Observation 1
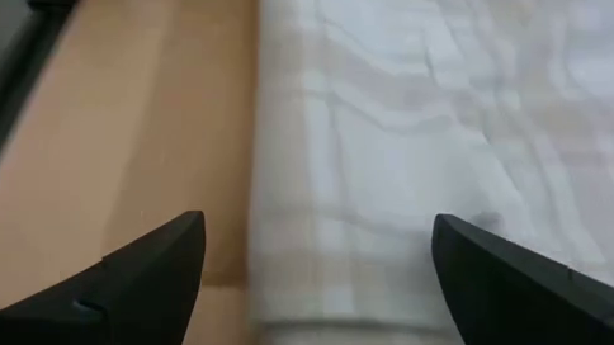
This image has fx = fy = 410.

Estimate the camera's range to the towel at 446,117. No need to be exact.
16 cm

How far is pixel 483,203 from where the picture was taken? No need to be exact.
14 cm

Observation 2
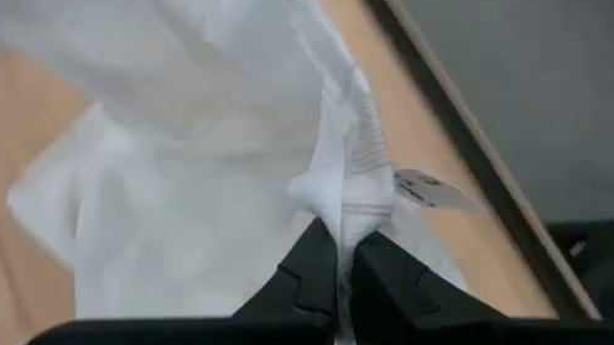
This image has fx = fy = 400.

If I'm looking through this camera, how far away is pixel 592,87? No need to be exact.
124 cm

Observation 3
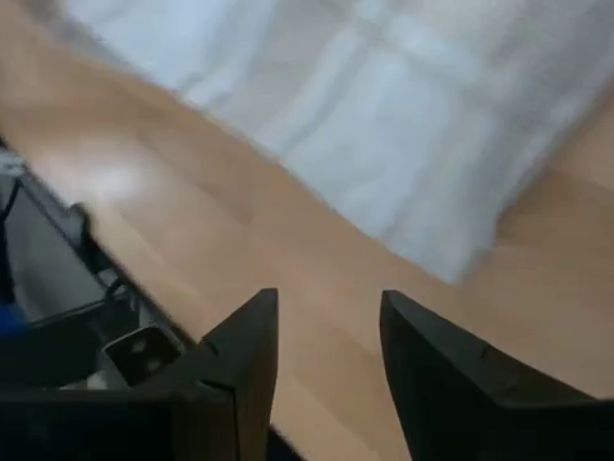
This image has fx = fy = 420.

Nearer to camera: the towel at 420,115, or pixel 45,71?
the towel at 420,115

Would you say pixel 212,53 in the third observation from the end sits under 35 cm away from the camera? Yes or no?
yes

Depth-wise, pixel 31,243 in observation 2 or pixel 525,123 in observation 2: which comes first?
pixel 31,243 in observation 2

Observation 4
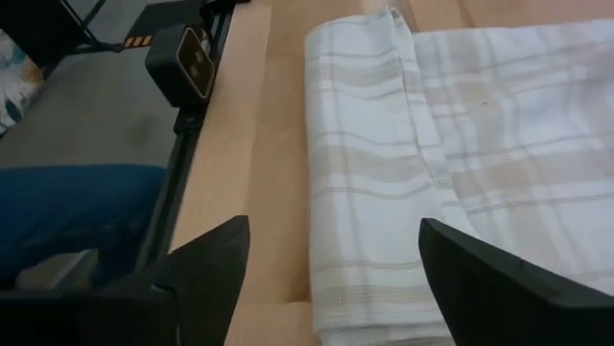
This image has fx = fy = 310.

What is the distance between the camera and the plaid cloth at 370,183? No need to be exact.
18 cm

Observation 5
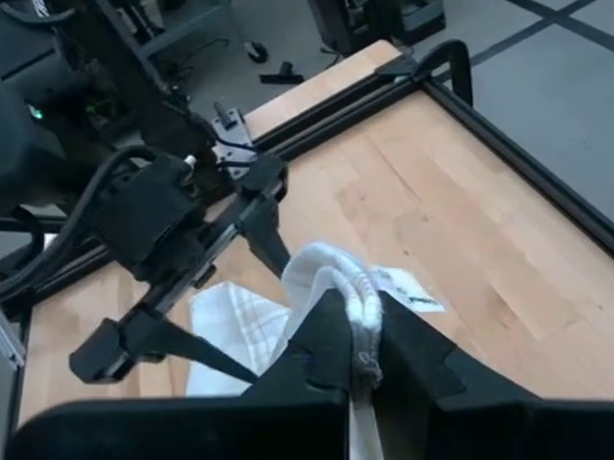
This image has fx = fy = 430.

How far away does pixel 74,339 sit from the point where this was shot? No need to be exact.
64 cm

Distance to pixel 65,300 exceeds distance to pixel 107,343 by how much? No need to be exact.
45 cm

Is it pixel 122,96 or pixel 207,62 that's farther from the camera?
pixel 207,62

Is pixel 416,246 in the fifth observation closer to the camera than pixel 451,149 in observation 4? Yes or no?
no

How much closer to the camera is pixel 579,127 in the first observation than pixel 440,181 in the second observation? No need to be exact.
23 cm

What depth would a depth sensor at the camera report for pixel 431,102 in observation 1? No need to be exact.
16 cm

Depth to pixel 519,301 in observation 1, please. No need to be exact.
8 cm

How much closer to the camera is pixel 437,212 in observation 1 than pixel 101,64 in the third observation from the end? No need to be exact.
15 cm

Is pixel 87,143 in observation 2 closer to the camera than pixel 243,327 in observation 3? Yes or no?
no

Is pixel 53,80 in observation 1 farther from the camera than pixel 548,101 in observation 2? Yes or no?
no

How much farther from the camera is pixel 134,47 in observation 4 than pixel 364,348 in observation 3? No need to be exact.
158 cm

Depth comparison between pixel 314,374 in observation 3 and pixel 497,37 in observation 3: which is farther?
pixel 314,374 in observation 3

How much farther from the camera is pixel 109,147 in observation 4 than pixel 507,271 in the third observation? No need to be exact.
121 cm

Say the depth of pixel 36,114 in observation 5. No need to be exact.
24 cm

